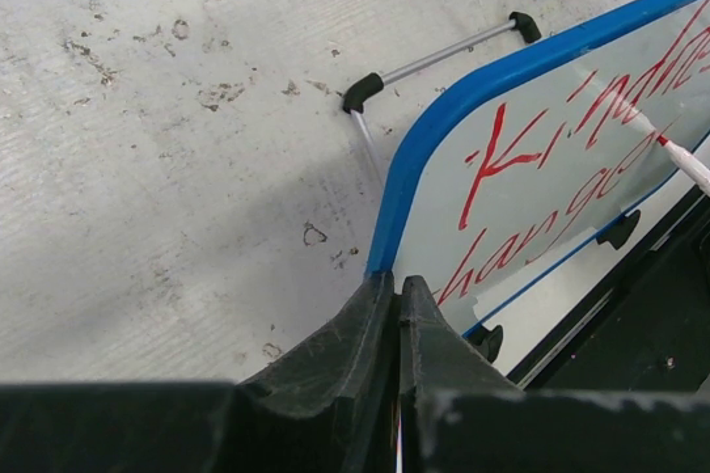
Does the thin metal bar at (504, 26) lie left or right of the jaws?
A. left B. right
B
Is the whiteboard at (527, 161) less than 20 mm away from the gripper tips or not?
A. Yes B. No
B
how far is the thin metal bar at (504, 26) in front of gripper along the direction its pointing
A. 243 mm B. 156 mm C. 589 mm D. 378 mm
A
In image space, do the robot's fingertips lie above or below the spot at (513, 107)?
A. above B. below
B
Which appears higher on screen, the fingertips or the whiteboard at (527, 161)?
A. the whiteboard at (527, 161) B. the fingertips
A
